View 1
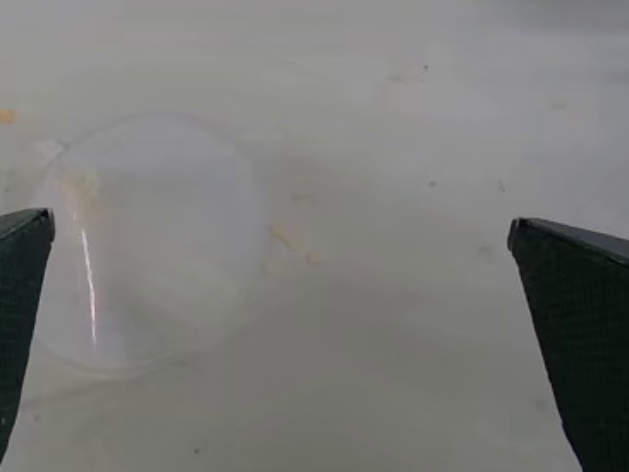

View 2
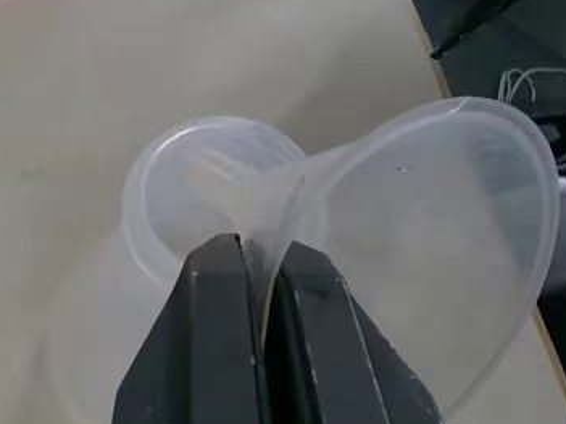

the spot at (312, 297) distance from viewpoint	7.5 centimeters
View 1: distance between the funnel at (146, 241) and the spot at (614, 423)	12.2 centimeters
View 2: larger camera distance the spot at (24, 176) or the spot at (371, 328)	the spot at (24, 176)
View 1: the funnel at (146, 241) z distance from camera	17.4 centimeters
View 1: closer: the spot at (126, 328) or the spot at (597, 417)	the spot at (597, 417)
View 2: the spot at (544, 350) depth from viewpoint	28.1 centimeters
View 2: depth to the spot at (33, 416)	21.4 centimeters
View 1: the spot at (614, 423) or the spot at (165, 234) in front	the spot at (614, 423)
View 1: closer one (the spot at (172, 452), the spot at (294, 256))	the spot at (172, 452)
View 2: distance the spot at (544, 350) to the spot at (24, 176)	22.9 centimeters
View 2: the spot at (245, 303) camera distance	7.2 centimeters
